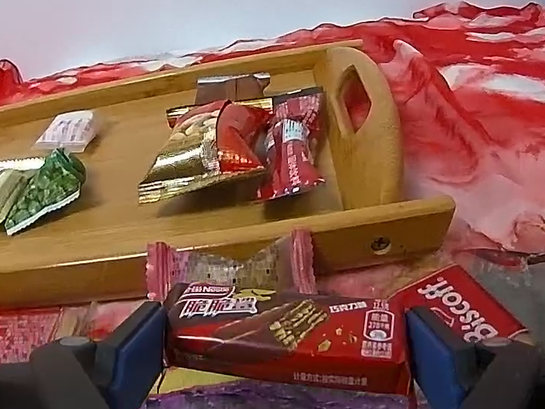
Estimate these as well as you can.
1. If the wrist camera were rolled a half turn about its viewing axis before the shot, which side of the red stick packet at column 450, row 290 would the green packet at column 56, row 184 appear on, left or right?
a) left
b) right
b
2. If this photo were placed immediately to the left of another photo, would the green packet at column 56, row 184 be closer to the join than to this photo's outer edge?
a) no
b) yes
a
3. Would the red stick packet at column 450, row 290 be cut away before the middle if you cropped the photo bit by bit from its right side?
a) yes
b) no
a
